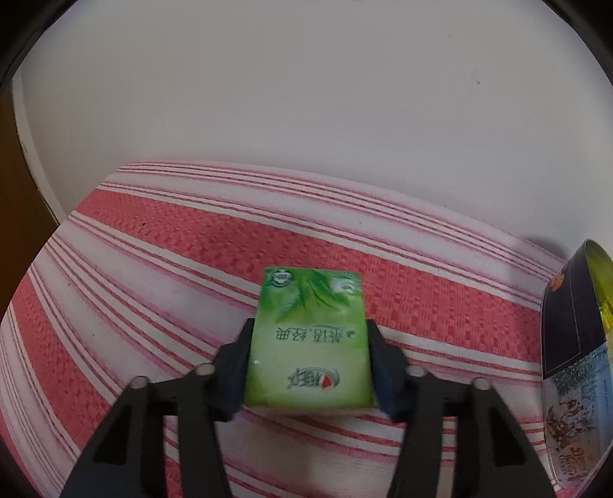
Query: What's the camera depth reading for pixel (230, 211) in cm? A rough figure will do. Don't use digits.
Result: Twenty-two centimetres.
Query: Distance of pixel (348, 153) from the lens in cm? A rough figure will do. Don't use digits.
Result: Twenty-four centimetres.
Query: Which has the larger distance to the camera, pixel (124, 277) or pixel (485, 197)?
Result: Pixel (485, 197).
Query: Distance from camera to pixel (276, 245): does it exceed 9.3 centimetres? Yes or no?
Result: Yes.
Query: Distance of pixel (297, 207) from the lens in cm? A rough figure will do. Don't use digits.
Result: Twenty-two centimetres.
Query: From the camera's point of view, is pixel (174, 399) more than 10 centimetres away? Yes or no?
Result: No.
